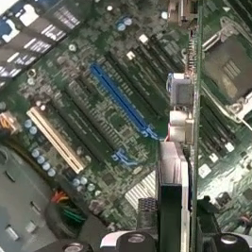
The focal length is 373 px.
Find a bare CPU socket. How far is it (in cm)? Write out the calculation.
Location: (239, 67)
Edges: (215, 46), (251, 89)
Size in pixels = √((251 - 215)² + (89 - 46)²) = 56 px
Real size ≈ 6.3 cm
Distance from the camera = focal length · real size / size in pixels = 373 · 6.3 / 56 = 42.0 cm
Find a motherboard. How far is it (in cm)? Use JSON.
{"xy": [140, 82], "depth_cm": 41.0}
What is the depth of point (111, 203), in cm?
41.2
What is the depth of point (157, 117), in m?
0.407
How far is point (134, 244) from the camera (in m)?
0.103
